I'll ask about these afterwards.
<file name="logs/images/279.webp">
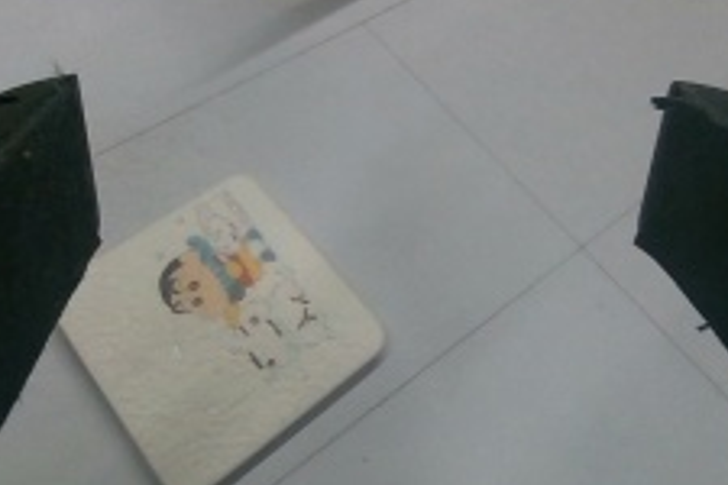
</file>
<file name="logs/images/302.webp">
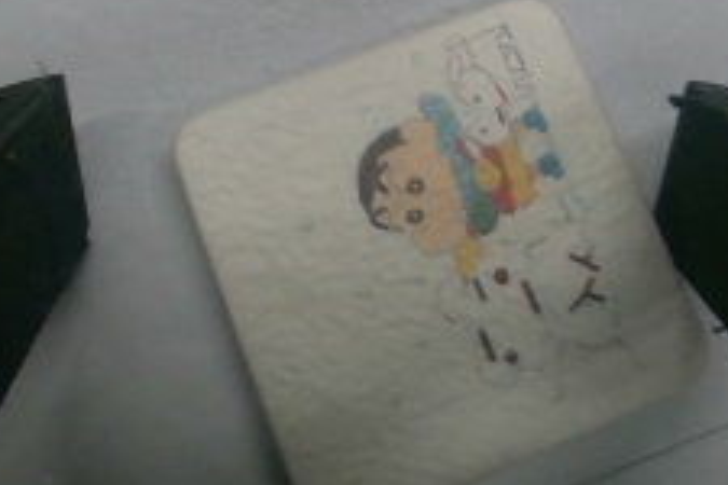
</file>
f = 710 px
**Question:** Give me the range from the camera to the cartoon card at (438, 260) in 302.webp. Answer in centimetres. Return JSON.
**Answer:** {"answer_cm": 9.4}

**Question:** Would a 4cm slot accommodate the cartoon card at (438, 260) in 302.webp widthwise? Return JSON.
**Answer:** {"answer": false}

